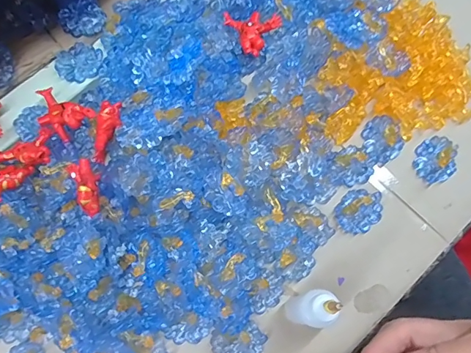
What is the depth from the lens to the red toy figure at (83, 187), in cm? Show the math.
Edge pixels: (79, 159), (97, 213)
Real size parallel to the image plane: about 3.9 cm
Size in the image = sqrt((97 - 79)^2 + (213 - 159)^2) = 57 px
Focal length: about 420 px
Depth = focal length * real size / size in the image = 420 * 3.9 / 57 = 28.7 cm
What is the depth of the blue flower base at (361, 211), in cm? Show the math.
Edge pixels: (333, 211), (382, 211)
Real size parallel to the image plane: about 3.7 cm
Size in the image = 382 - 333 = 49 px
Depth = focal length * real size / size in the image = 420 * 3.7 / 49 = 31.7 cm
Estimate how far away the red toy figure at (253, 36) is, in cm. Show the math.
Edge pixels: (224, 24), (282, 24)
Real size parallel to the image plane: about 4.7 cm
Size in the image = 282 - 224 = 58 px
Depth = focal length * real size / size in the image = 420 * 4.7 / 58 = 34.0 cm
